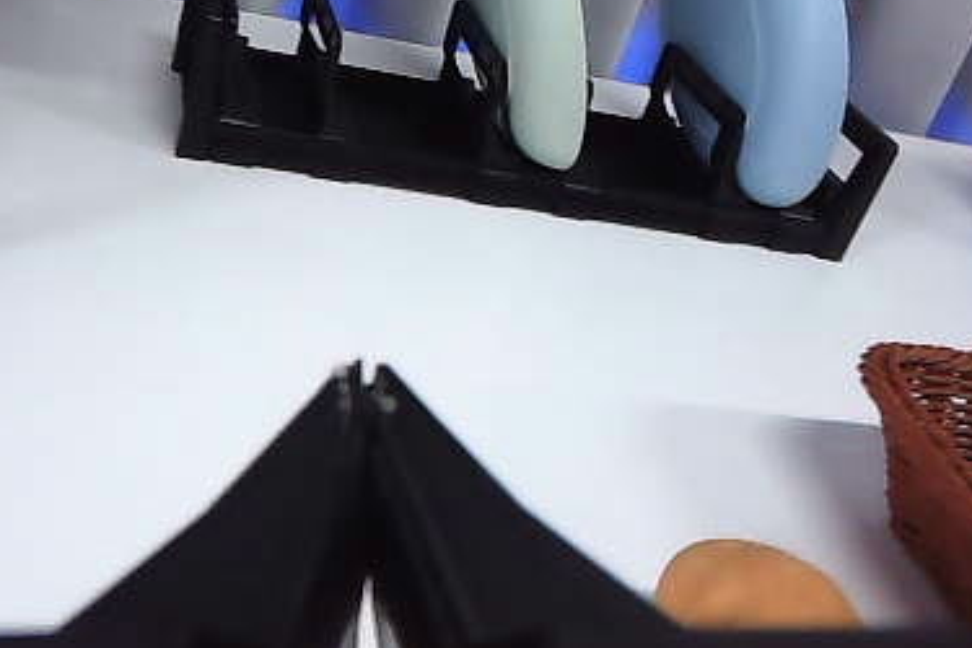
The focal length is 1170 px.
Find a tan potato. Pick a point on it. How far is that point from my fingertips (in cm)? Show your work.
Where the fingertips would meet: pixel (363, 405), depth ~ 13.3 cm
Tan potato: pixel (721, 581), depth ~ 35.5 cm
Ahead = object depth - fingertip depth = 35.5 - 13.3 = 22.2 cm
Right of the fingertips ~ 10.7 cm
Down from the fingertips ~ 9.7 cm
Total distance = sqrt(ahead**2 + right**2 + down**2) = sqrt(22.2**2 + 10.7**2 + 9.7**2) = 26.5 cm
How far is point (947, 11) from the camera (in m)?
0.931
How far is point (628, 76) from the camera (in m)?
0.906
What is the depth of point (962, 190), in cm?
88.0
